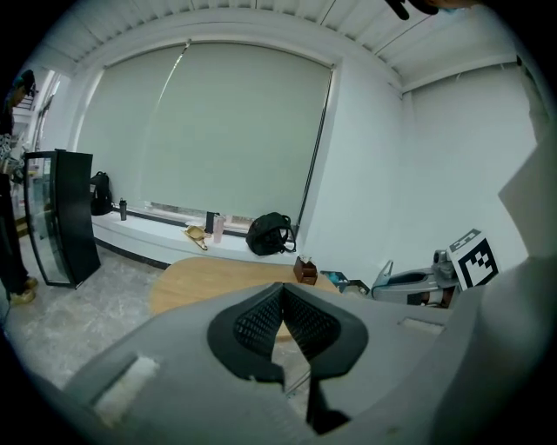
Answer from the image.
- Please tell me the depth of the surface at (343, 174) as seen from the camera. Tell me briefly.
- Somewhere near 1.09 meters.
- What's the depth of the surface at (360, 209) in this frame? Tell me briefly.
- It's 1.21 meters away.
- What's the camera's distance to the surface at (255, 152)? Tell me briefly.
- 1.11 meters, roughly.
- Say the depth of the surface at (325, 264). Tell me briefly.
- It's about 1.29 meters away.
